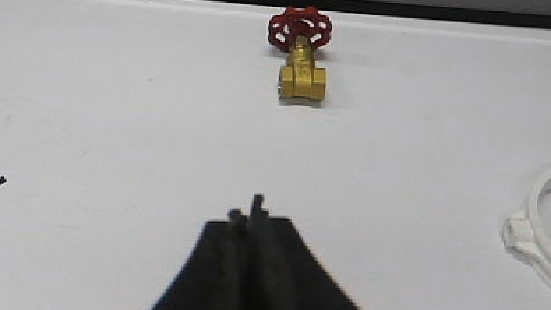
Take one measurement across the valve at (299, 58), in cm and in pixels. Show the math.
Real size ≈ 7.1 cm
Opposite edges: (299, 9), (299, 97)
Size in pixels = 97 - 9 = 88 px
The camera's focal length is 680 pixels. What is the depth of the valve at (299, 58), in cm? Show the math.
Depth = focal length * real size / size in pixels = 680 * 7.1 / 88 = 54.9 cm
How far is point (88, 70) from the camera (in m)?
0.53
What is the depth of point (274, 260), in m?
0.11
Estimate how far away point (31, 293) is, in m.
0.38
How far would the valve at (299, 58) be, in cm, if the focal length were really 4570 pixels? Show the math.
Depth = focal length * real size / size in pixels = 4570 * 7.1 / 88 = 368.7 cm
